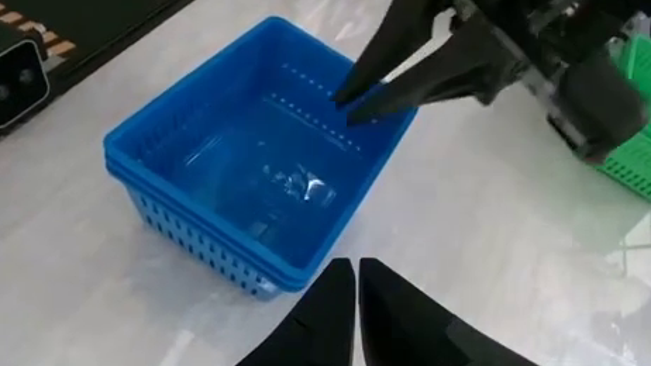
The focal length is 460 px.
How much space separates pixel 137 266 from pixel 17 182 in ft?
0.28

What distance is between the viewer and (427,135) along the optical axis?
394 mm

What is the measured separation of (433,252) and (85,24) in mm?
1615

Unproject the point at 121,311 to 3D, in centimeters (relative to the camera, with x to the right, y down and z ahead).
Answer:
(-10.6, 6.7, 23.5)

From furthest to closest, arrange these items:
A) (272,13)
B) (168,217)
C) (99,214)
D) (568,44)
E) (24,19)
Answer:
(24,19)
(272,13)
(99,214)
(168,217)
(568,44)

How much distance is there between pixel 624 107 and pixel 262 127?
0.22 metres

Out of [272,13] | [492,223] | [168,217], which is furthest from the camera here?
[272,13]

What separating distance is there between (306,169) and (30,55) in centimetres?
17.9

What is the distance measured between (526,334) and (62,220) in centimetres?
29.7

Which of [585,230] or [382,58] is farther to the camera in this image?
[585,230]

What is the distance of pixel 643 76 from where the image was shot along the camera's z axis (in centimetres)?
48.3

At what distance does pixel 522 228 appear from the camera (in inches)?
14.24

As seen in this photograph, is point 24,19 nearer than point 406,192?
No

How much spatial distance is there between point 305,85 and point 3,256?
21.0cm

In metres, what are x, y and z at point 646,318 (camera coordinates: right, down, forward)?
(0.246, 0.104, 0.345)

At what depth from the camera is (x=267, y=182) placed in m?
0.31

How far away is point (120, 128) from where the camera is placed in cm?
21.9

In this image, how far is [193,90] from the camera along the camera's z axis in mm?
256

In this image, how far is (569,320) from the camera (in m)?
0.32

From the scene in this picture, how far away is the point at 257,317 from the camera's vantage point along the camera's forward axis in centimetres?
25.5

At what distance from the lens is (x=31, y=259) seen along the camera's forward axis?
238 mm

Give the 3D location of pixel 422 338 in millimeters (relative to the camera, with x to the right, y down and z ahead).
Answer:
(14, 23, 66)

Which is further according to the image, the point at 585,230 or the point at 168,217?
the point at 585,230
